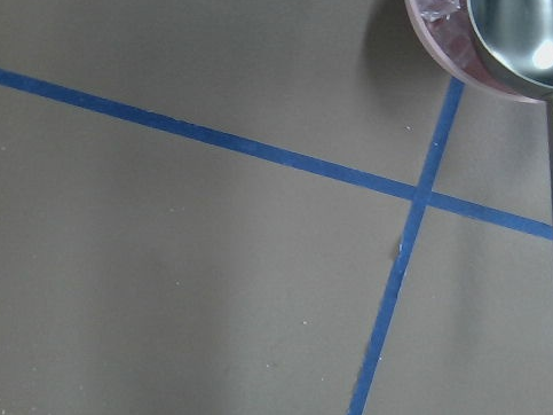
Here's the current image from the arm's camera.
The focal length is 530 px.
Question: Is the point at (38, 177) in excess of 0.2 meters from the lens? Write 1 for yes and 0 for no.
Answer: 1

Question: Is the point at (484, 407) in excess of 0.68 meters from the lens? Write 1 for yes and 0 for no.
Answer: 0

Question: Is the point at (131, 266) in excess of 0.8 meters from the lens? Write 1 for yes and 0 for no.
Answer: 0

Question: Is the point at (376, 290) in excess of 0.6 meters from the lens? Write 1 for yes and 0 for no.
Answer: 0

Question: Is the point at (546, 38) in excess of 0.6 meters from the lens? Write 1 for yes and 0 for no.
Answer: 0

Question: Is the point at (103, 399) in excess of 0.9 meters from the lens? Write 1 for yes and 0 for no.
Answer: 0

